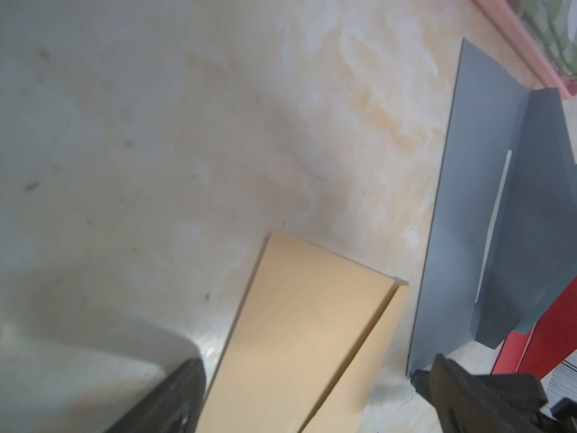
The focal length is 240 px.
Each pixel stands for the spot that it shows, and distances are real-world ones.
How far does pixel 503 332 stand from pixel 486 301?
2.7 cm

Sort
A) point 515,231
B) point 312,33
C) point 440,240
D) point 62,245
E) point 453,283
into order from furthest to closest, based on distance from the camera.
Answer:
point 515,231
point 453,283
point 440,240
point 312,33
point 62,245

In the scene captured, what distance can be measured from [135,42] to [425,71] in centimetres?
13.1

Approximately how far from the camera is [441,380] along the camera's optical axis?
0.254ft

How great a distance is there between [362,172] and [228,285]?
3.13 inches

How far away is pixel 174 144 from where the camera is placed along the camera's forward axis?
8.1 centimetres

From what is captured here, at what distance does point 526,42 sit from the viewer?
0.490 feet

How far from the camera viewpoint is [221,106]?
0.086m

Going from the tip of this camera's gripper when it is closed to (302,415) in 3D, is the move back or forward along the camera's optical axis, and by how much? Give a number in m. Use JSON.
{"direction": "forward", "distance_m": 0.035}

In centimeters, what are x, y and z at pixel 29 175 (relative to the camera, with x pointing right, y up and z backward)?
(-6.5, 0.9, -6.9)

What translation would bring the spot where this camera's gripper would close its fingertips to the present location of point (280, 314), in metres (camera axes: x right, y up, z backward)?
(-0.013, 0.013, -0.018)

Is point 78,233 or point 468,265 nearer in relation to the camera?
point 78,233

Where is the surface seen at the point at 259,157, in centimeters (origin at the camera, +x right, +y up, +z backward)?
(-1.0, 2.1, -9.4)

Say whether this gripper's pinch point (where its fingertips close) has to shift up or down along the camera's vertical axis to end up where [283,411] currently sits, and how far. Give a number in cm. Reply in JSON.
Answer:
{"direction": "down", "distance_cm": 3.9}

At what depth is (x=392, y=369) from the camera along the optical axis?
0.527 feet

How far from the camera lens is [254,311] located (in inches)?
4.09

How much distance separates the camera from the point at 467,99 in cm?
14.9

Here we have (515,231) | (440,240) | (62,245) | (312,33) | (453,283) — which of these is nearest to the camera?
(62,245)

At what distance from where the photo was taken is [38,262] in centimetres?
7.2

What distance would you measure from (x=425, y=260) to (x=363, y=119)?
10.3cm

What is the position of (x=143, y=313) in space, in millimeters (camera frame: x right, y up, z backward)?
(-48, -31, -85)

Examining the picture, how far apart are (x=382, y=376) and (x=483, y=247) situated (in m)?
0.140

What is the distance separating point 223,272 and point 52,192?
0.169ft

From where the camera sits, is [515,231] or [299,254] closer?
[299,254]

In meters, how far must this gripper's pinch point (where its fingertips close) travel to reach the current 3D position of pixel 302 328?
0.026

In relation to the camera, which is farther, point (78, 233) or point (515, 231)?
point (515, 231)

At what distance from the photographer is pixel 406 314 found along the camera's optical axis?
0.158 meters
